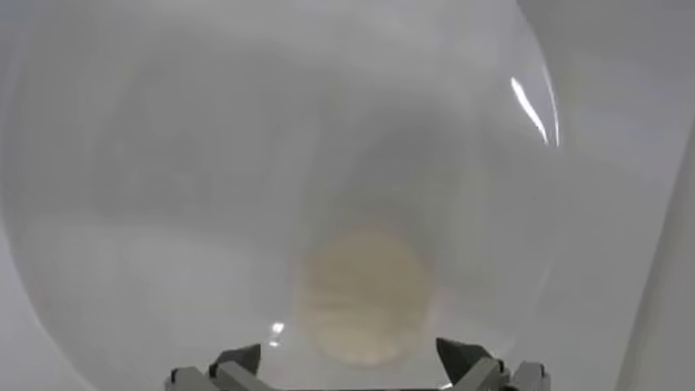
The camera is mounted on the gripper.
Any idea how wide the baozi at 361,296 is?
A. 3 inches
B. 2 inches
A
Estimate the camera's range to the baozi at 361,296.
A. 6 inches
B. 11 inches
B
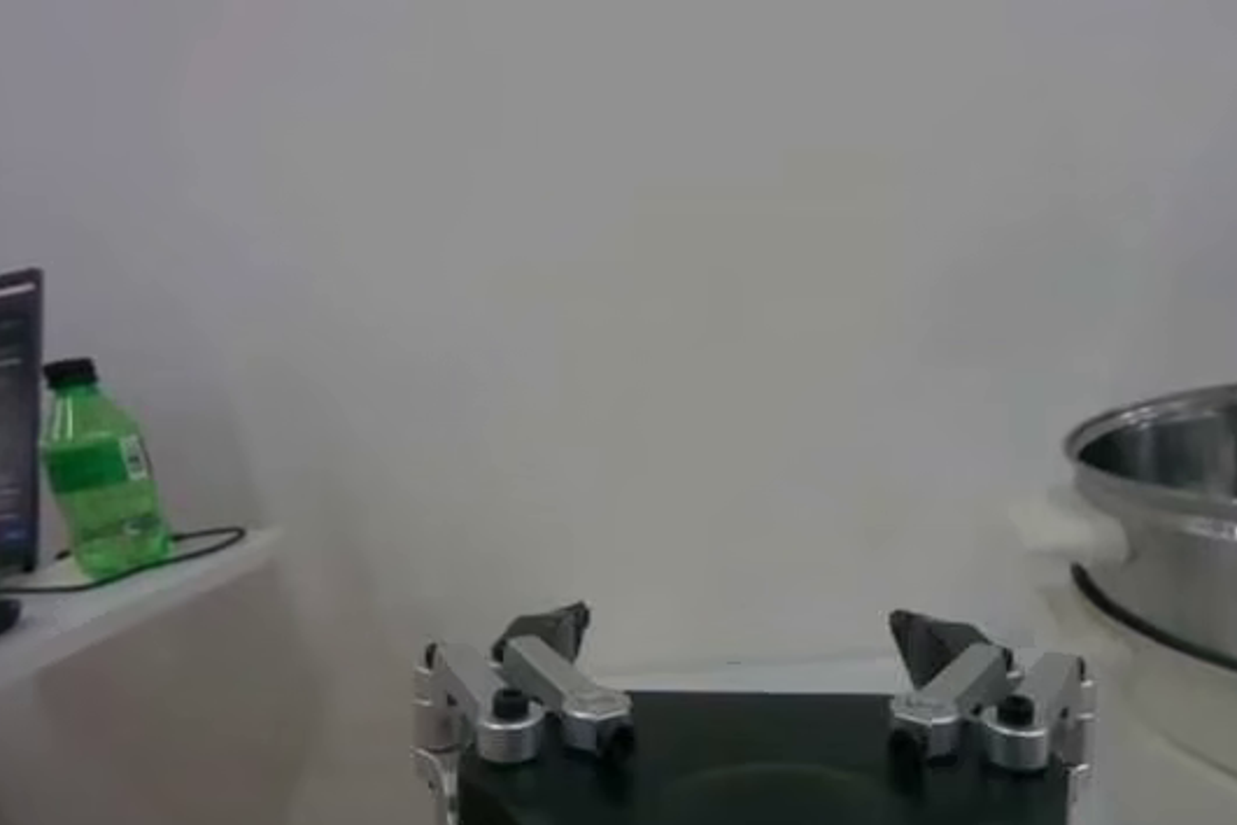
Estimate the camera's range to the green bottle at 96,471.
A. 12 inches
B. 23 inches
B
